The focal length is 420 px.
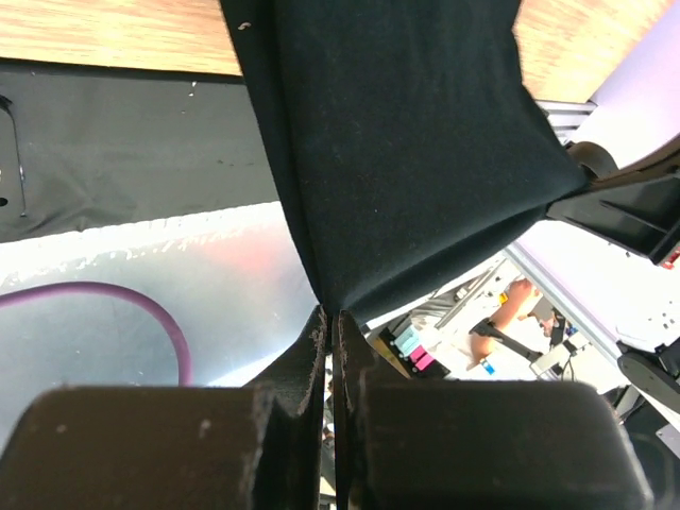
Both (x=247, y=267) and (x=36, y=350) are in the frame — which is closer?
(x=36, y=350)

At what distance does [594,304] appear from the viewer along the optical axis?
76.2 centimetres

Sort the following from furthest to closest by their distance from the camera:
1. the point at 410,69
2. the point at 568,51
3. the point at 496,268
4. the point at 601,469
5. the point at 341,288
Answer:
the point at 496,268
the point at 568,51
the point at 410,69
the point at 341,288
the point at 601,469

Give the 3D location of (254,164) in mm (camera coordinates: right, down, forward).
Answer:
(-63, -68, 305)

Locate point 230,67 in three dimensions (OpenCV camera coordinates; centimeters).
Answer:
(-6.3, -10.8, 23.6)

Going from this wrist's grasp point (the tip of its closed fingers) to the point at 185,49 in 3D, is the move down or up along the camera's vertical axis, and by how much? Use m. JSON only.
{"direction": "up", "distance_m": 0.125}

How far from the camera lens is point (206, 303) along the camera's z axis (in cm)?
41.7

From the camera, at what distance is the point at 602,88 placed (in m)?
0.699

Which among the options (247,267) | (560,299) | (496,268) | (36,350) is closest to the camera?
(36,350)

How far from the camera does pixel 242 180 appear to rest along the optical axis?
1.020ft

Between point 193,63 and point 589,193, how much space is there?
0.910 feet

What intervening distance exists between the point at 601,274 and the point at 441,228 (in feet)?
2.228

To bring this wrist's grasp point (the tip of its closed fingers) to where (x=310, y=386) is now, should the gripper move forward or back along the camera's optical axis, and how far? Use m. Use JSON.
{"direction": "back", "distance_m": 0.074}

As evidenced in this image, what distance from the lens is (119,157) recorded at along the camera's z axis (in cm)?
23.4

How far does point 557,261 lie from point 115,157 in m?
0.778

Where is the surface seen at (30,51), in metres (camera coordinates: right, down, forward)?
(-0.131, -0.086, 0.173)

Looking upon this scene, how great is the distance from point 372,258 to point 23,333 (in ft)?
0.899

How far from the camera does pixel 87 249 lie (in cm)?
27.0

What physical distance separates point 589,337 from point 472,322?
0.808 metres

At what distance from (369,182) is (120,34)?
0.436 ft

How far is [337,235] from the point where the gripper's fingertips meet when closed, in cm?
2.9

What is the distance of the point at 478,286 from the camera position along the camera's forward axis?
1473 millimetres

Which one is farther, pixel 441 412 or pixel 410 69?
pixel 410 69

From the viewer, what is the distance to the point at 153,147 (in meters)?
0.242

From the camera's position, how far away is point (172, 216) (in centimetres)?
29.4

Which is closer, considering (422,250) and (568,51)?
(422,250)

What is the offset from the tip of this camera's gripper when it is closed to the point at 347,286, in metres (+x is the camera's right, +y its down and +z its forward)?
(0.006, -0.007, 0.006)
